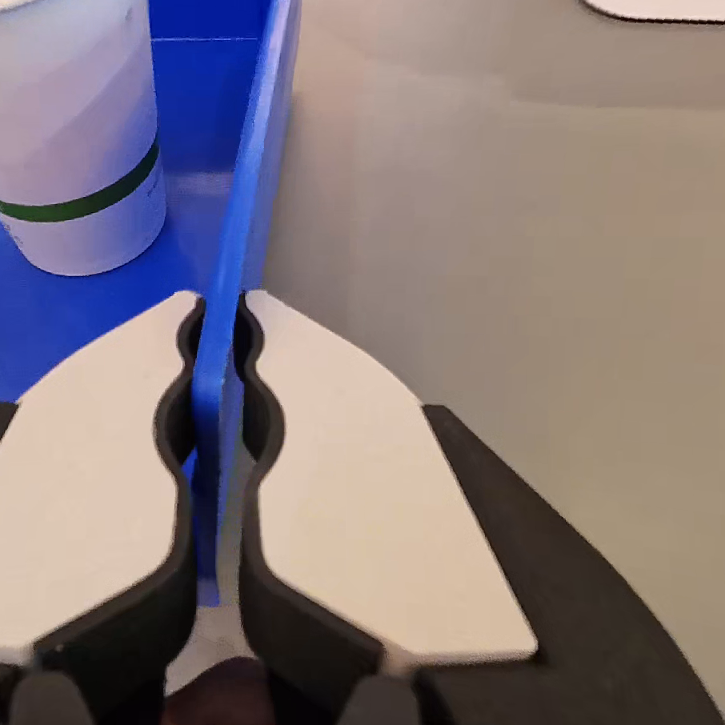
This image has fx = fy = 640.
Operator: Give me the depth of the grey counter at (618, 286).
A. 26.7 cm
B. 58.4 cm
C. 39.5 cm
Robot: A
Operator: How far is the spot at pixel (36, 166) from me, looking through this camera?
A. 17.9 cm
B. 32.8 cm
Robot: A
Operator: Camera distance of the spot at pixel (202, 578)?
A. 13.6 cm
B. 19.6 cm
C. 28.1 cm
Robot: A
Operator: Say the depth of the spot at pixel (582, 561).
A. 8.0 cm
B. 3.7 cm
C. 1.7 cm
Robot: A
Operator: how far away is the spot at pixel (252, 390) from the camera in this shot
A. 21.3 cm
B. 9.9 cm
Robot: B
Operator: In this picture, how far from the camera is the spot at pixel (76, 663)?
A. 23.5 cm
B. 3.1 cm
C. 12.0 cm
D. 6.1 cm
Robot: D
